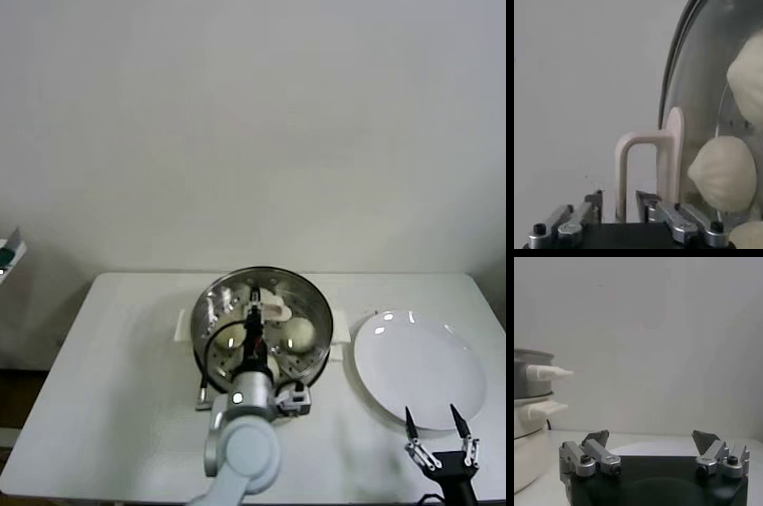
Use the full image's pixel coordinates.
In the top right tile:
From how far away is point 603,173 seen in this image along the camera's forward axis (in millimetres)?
522

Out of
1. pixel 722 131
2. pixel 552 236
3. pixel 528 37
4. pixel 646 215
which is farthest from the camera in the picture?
pixel 528 37

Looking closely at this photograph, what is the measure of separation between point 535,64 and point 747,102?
1.329 ft

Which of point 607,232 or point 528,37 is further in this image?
point 528,37

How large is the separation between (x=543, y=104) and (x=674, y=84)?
0.960 ft

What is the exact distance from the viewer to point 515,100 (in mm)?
488

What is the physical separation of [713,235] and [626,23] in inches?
17.58

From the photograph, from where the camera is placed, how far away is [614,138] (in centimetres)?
52.2

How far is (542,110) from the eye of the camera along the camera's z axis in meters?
0.50

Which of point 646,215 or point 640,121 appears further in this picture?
point 640,121

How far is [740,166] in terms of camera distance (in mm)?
254

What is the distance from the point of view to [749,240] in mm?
213

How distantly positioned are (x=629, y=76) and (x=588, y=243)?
15.95 inches

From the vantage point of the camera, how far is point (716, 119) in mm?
324

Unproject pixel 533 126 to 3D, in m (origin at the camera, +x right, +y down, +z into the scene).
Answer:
(-0.203, 0.004, 0.496)

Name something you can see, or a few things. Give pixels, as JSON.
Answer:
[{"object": "cover", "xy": [709, 89]}]

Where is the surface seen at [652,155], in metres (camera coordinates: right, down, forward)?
(0.025, 0.063, 0.539)

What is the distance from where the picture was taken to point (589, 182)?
519 mm
